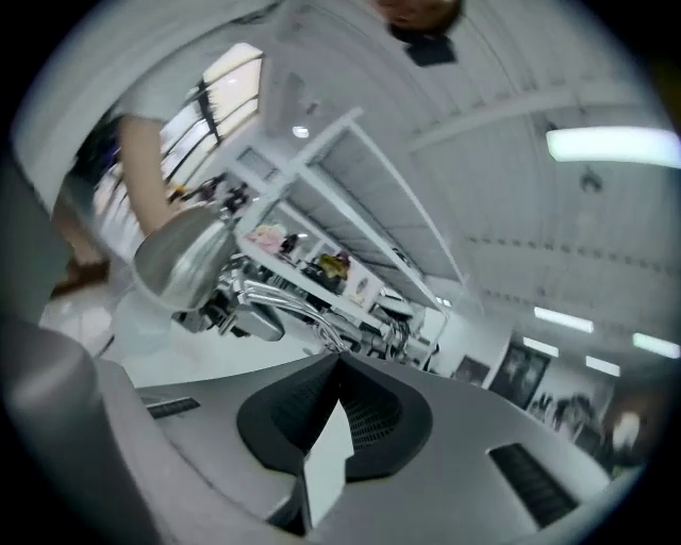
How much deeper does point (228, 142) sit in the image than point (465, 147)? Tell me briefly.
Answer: Approximately 290.6 cm.
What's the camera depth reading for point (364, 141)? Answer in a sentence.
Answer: It's about 74.7 cm away.
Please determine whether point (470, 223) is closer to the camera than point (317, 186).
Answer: no
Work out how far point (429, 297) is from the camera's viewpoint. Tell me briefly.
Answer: 123.8 cm.
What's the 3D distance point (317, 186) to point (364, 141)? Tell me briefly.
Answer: roughly 41.6 cm
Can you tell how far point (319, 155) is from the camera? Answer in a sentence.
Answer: That's 110.4 cm.
